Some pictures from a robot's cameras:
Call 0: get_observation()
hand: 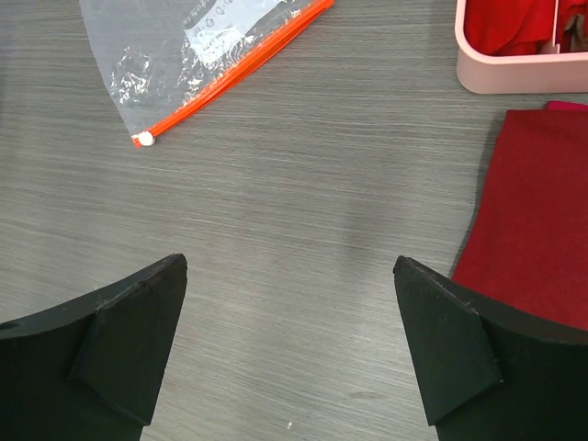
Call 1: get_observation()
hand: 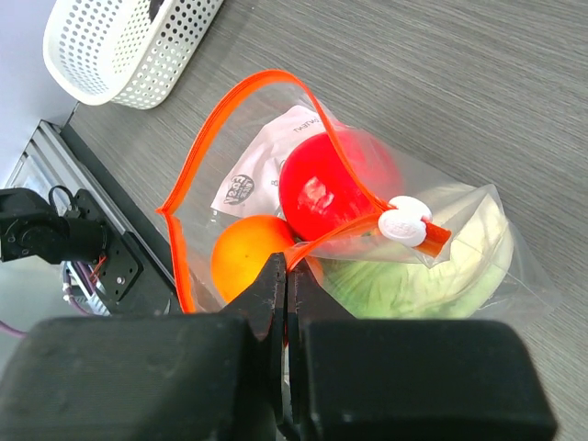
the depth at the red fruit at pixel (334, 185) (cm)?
Around 21.0 centimeters.
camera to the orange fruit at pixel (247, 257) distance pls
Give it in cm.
About 21.7 centimeters.
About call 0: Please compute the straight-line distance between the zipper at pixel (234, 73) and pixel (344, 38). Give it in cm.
About 11.9 centimeters, straight-line.
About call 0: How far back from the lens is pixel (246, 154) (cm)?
Maybe 38.6 centimeters.
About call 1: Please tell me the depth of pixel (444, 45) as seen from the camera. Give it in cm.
It's roughly 34.7 centimeters from the lens.
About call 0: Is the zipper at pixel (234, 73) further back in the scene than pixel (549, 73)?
Yes.
